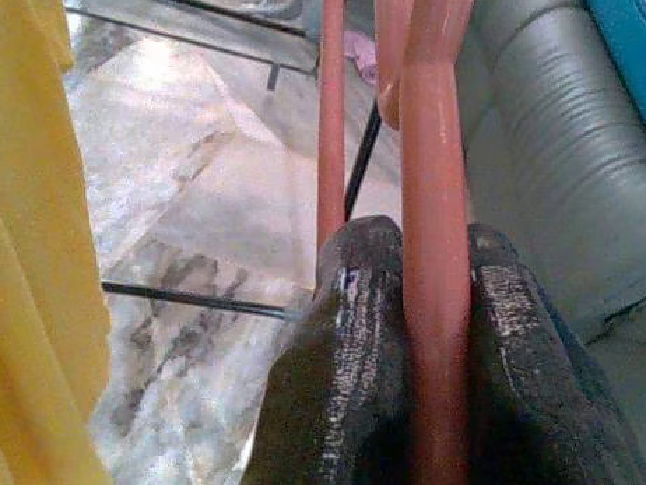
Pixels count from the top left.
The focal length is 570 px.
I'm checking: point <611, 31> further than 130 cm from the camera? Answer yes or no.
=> no
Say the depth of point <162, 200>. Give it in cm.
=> That's 98.2 cm.
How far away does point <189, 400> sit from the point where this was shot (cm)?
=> Somewhere near 80.0 cm.
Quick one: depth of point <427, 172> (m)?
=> About 0.073 m from the camera.
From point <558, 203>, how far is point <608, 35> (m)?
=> I'd say 0.285 m.
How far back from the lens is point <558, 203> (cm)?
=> Looks like 78.5 cm.
